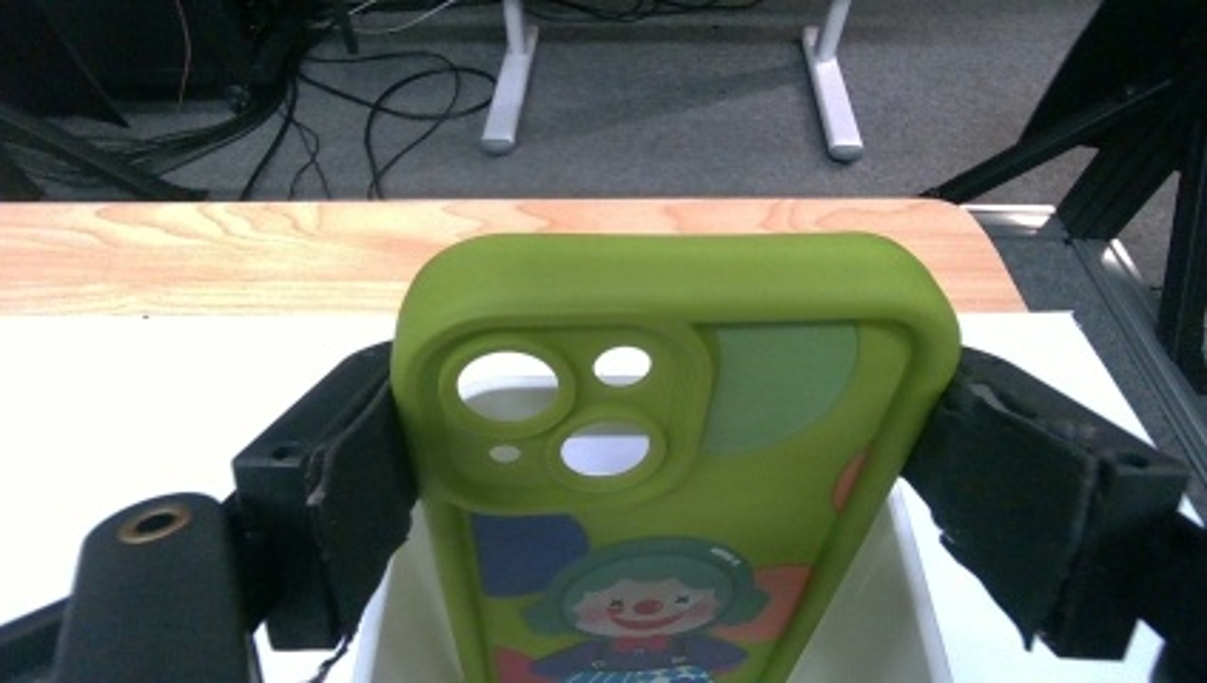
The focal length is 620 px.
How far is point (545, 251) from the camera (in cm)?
7.5
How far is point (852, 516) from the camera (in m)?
0.09
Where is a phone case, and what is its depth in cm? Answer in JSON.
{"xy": [667, 391], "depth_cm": 7.8}
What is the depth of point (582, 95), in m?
1.50
